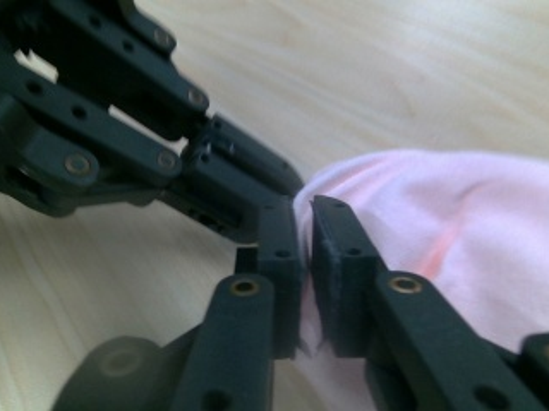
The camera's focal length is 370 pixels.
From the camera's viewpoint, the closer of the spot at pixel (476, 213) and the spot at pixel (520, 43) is the spot at pixel (476, 213).
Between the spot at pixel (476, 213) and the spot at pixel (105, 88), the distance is 111 mm.
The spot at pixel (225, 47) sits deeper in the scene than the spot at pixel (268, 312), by 148 mm.
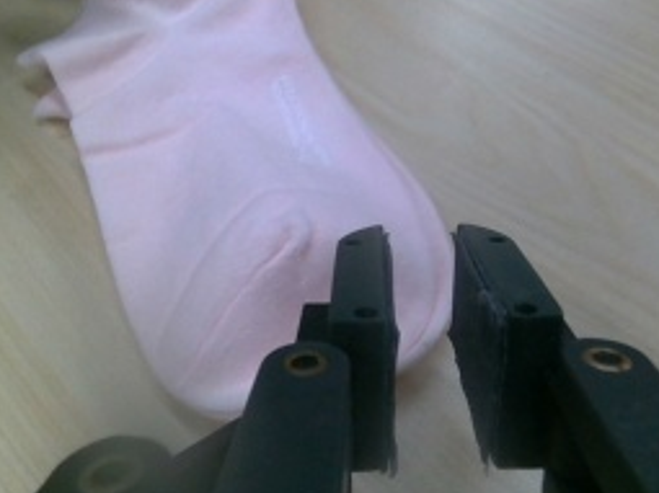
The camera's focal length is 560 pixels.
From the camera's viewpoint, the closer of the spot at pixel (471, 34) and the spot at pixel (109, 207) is the spot at pixel (109, 207).
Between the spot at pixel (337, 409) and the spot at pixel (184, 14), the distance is 181 mm.
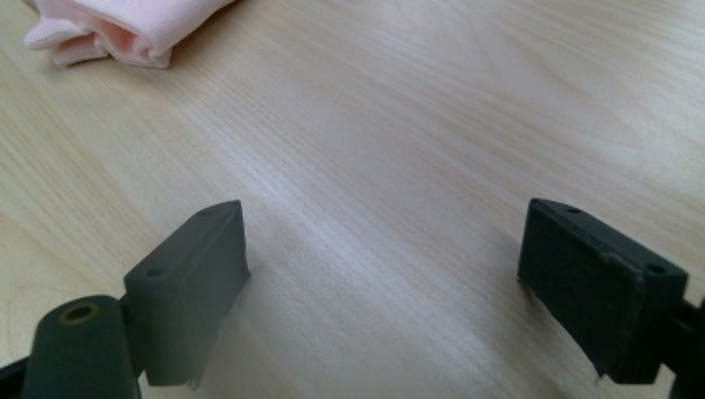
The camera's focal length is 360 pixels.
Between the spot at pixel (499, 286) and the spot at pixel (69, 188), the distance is 138 mm.
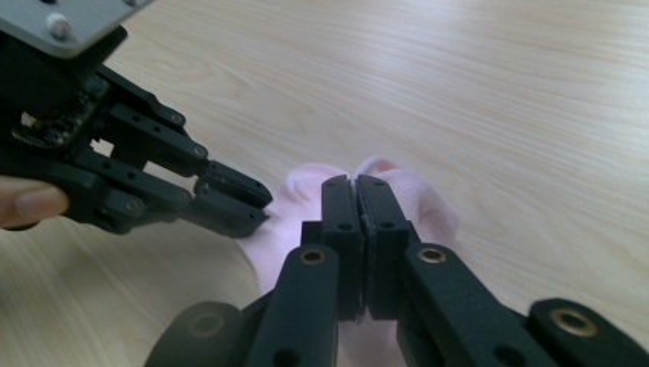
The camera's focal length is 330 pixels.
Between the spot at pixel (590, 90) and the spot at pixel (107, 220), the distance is 298 mm.
